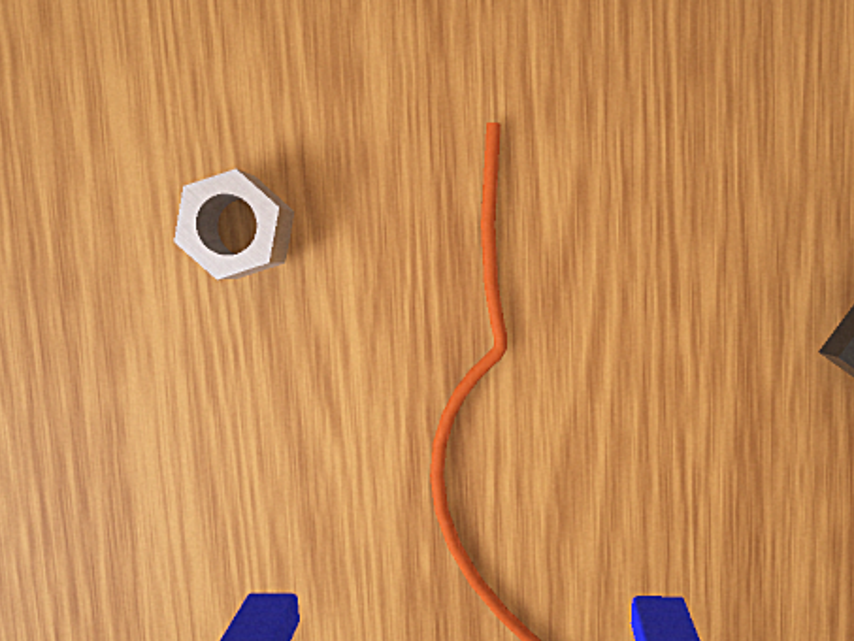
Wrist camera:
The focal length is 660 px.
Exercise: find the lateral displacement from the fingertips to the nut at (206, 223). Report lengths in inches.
Looks like 3.7 in left.
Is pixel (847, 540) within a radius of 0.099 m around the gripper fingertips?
No
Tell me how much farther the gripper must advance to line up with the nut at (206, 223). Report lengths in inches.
About 4.4 in along the axis.
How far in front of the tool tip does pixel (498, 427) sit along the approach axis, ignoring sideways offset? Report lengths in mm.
It's 110 mm.
